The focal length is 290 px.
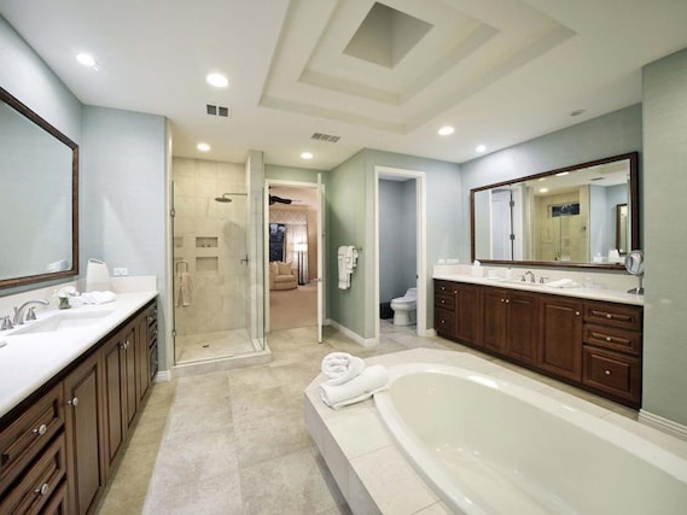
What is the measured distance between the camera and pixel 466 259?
14.3 ft

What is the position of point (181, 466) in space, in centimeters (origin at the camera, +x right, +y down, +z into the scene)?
(-98, 126, 167)

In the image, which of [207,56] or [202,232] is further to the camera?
[202,232]

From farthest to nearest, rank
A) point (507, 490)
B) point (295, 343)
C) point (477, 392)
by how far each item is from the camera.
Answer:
point (295, 343) > point (477, 392) > point (507, 490)

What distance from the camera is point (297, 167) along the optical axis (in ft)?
14.8

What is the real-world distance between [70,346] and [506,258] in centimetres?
426

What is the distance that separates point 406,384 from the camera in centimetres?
189

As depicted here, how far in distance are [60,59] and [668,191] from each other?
4255 millimetres

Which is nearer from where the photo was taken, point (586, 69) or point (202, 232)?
point (586, 69)

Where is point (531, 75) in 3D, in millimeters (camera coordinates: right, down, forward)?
(1419, -1382, 2237)

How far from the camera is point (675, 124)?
205 cm

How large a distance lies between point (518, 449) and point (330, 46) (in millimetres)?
2877

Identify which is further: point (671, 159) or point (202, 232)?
point (202, 232)

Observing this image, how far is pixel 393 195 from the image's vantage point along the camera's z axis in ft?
18.2

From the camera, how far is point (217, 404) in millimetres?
2341

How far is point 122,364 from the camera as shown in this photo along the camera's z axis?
1.68 metres

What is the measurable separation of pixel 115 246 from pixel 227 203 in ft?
5.84

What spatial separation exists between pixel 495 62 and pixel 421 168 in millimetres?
1871

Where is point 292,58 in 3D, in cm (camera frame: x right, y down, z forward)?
(-38, -148, 210)

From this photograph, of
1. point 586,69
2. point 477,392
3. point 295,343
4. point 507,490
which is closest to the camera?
point 507,490

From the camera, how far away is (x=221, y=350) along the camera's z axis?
333cm

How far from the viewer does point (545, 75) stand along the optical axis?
2.24 metres

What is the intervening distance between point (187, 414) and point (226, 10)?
9.04ft
